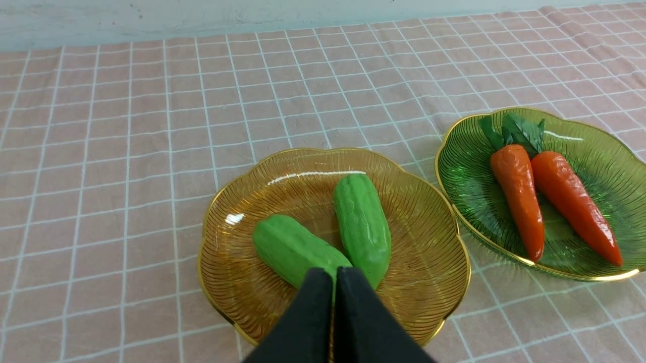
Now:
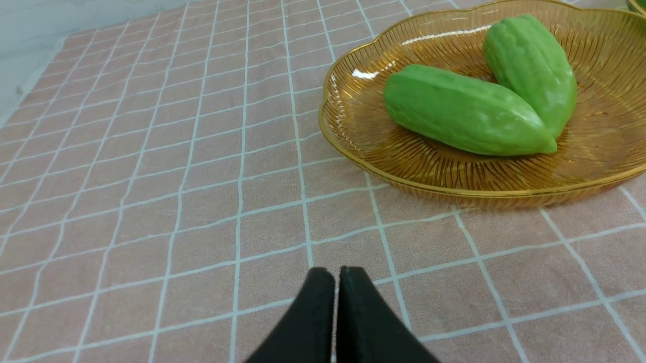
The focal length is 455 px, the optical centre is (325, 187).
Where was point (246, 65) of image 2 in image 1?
[128, 154]
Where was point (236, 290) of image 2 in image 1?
out of view
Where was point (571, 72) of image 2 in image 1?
[387, 240]
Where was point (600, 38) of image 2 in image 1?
[415, 198]
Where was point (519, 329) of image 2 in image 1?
out of view
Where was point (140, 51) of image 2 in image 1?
[10, 108]
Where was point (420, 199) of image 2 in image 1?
hidden
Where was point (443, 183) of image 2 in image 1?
hidden
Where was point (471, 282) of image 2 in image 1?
out of view
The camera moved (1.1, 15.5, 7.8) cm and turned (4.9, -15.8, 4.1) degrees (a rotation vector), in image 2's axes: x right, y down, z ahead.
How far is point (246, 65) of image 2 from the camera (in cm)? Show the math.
Match in image 1: (128, 154)
Lens distortion: small
With the camera's turn undone = (128, 154) rotated by (-4.9, 15.8, -4.1) degrees = (264, 203)
Disparity in y = 203 − 65 = 138 px
Pixels from centre = 203 − 187 = 16 px
Depth = (focal length × move down − pixels from centre × move ahead) ÷ disparity = (455 × 15.5 − 16 × 7.8) ÷ 138 = (7052.5 − 124.8) ÷ 138 = 6927.7 ÷ 138 = 50.2 cm
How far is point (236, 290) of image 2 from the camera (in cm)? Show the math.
Match in image 1: out of view, so can't triangulate
Estimated depth ≈ 27.5 cm
